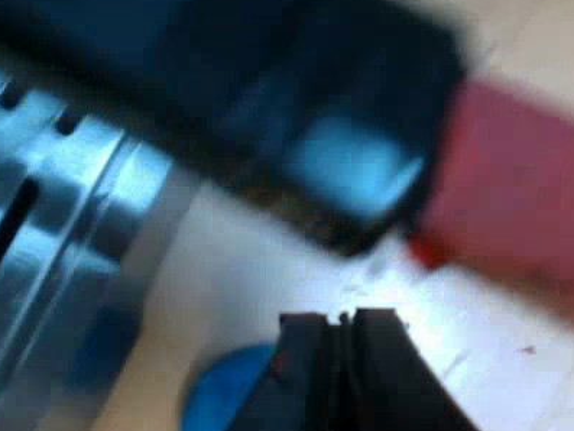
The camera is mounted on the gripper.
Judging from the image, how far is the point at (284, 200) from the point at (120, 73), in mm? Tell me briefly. My estimate is 20 mm.
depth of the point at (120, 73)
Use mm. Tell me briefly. Looks like 82 mm.
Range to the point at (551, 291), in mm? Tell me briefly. Looks like 88 mm.
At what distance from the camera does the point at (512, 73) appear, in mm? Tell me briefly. About 298 mm.
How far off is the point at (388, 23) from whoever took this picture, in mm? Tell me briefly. 86 mm.
